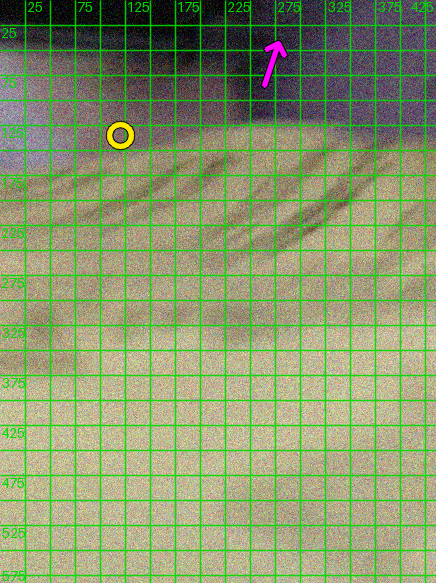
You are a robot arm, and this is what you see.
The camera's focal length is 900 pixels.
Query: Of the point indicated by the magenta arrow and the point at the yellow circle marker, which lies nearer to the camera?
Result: the point at the yellow circle marker
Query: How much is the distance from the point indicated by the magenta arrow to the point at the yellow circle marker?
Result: 229 millimeters
